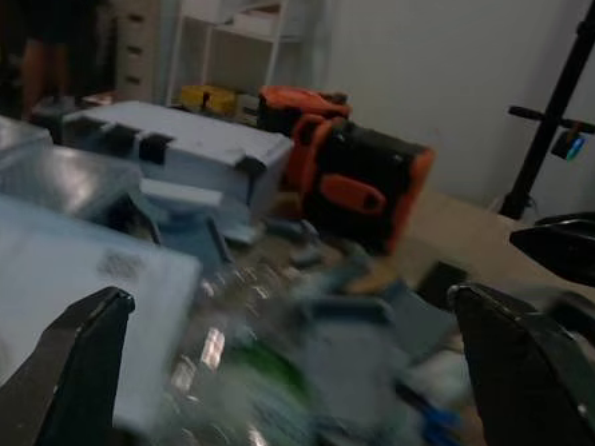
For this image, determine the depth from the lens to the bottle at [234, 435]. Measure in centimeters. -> I'd estimate 19.1 cm.
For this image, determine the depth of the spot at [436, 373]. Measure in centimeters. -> I'd estimate 29.3 cm.
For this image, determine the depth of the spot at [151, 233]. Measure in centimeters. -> I'd estimate 36.8 cm.
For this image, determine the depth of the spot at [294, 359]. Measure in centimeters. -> I'd estimate 26.4 cm.
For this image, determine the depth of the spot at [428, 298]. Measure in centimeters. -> I'd estimate 37.9 cm.
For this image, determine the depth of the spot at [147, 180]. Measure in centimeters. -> I'd estimate 43.0 cm.
